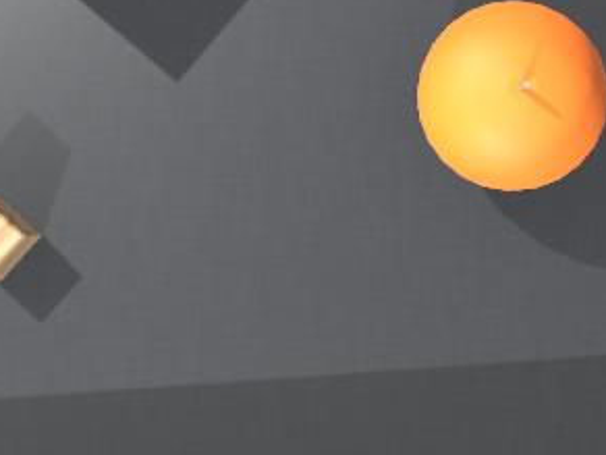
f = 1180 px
Is the spot at pixel (526, 75) in excess of 20 cm from the lens? True or false? True.
what is distance of the spot at pixel (470, 1) to the camera 46.6 cm.
Compute the depth of the spot at pixel (467, 291) in camera coordinates. 46.9 cm.
Please estimate how far the spot at pixel (586, 1) lies from the spot at pixel (470, 1). 4.7 cm.
Estimate the true distance between the spot at pixel (571, 57) and the spot at pixel (467, 291). 10.9 cm.
